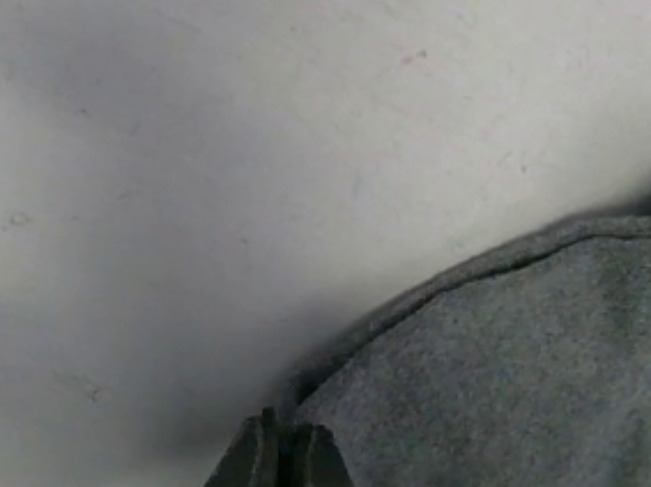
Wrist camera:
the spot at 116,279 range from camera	13.4 centimetres.
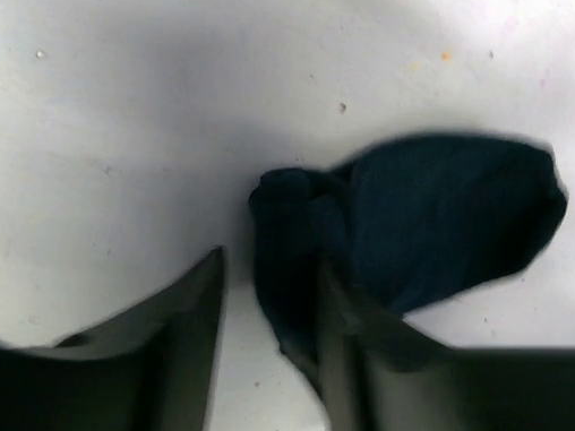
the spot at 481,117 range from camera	17.8 centimetres.
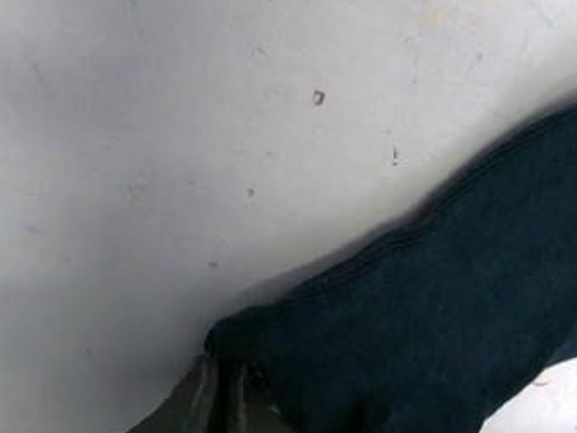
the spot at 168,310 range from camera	14.1 centimetres.
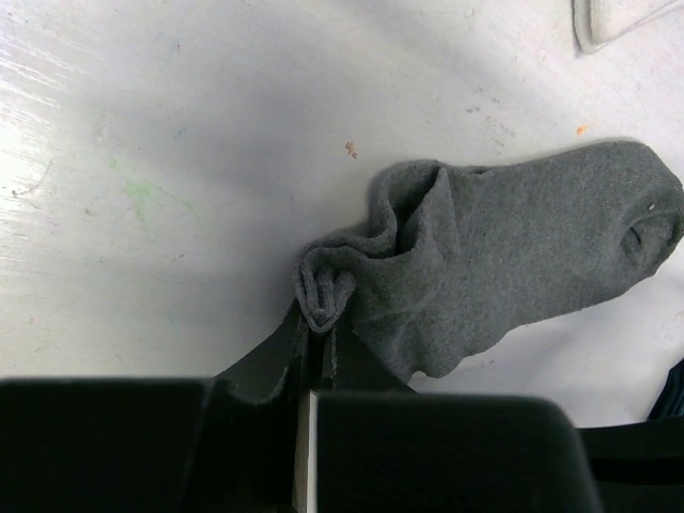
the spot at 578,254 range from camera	19.7 centimetres.
